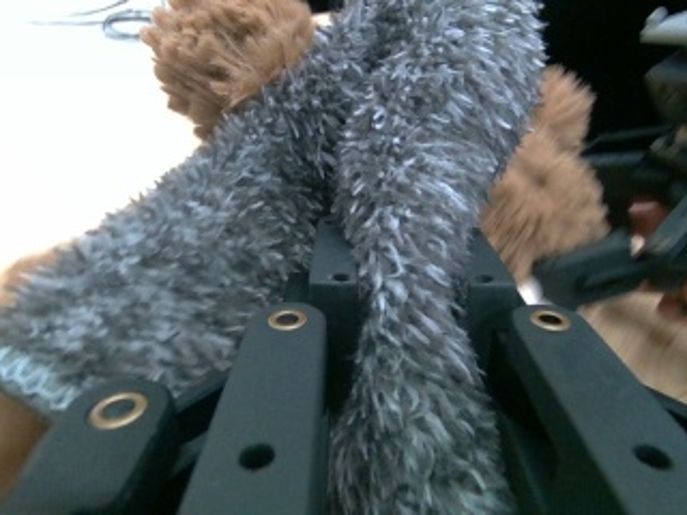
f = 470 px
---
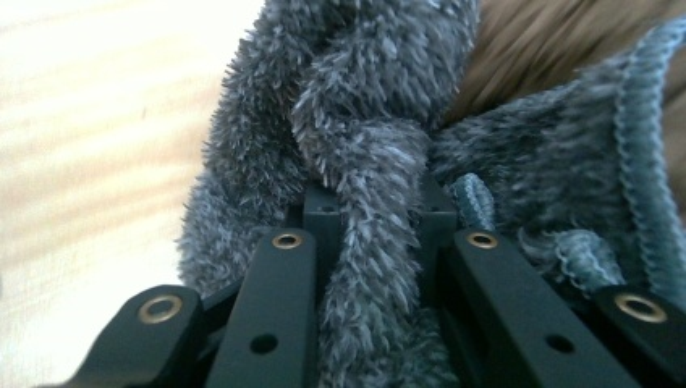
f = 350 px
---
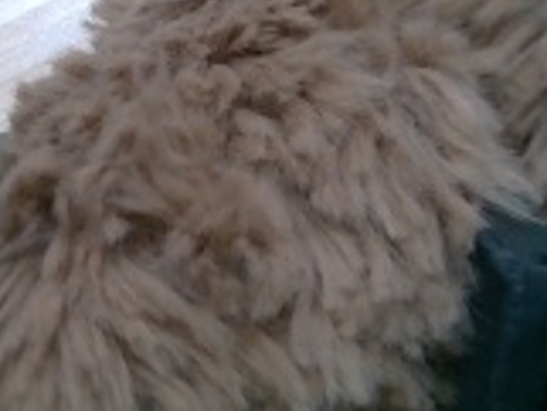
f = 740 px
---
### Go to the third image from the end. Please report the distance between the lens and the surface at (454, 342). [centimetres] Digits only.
7.6

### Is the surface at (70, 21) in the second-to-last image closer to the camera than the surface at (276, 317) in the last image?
no

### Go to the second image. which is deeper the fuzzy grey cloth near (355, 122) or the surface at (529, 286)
fuzzy grey cloth near (355, 122)

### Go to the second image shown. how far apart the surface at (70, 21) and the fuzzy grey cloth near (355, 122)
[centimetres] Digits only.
16.9

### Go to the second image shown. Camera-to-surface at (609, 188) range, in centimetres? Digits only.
7.4

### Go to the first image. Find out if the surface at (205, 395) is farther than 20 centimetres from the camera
no

